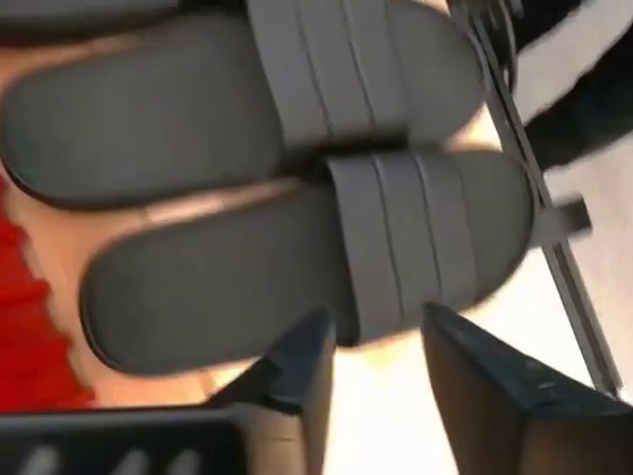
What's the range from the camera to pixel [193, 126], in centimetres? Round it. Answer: 22 cm.
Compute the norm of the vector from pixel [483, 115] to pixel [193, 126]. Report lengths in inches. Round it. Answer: 7 in.
